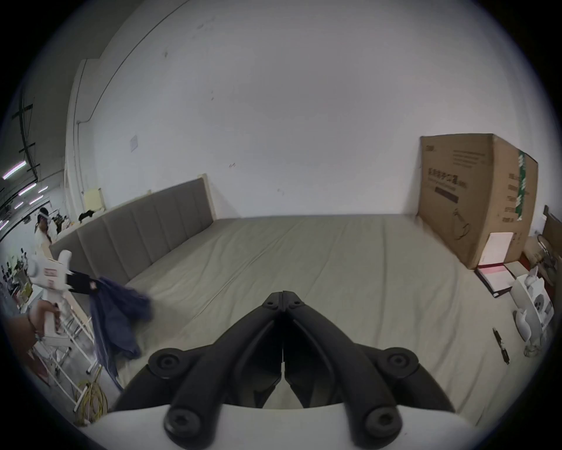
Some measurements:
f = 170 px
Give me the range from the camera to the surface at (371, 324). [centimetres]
31.4cm
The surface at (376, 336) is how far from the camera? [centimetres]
28.1cm
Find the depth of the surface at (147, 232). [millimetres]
716mm
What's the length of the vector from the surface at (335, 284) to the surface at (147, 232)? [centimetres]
94.0cm
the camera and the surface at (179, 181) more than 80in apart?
no
